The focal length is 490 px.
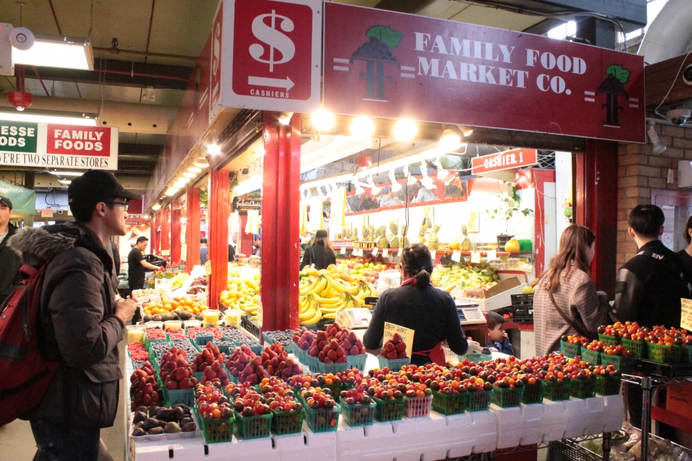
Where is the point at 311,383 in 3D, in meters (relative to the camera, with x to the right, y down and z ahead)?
(-0.18, 0.81, 2.57)

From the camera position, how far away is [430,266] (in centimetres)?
374

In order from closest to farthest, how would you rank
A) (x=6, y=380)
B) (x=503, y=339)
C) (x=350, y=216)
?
(x=6, y=380)
(x=503, y=339)
(x=350, y=216)

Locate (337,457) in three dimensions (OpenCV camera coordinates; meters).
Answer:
(-0.04, 1.04, 2.24)

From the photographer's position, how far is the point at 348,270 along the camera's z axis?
911cm

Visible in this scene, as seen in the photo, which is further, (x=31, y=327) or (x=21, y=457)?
(x=21, y=457)

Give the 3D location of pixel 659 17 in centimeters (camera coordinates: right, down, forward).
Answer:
(364, -248, 567)

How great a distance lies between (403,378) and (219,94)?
2.34 m

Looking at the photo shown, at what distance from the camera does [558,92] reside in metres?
4.55

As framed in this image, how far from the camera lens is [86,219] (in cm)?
248

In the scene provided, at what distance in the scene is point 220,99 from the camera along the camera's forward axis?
347 cm

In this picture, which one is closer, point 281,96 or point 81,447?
point 81,447

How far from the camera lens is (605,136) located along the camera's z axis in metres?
4.68

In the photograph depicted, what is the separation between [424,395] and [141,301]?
5.93m

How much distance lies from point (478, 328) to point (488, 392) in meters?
2.61

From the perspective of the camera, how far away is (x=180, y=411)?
2.28 meters

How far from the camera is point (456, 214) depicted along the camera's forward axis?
9.25m

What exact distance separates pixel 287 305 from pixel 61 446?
2.00 m

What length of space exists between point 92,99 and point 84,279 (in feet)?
31.0

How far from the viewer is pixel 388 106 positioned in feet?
13.2

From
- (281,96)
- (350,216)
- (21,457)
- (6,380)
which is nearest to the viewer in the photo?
(6,380)

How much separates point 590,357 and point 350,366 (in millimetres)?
1601

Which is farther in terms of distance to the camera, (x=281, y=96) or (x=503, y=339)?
(x=503, y=339)
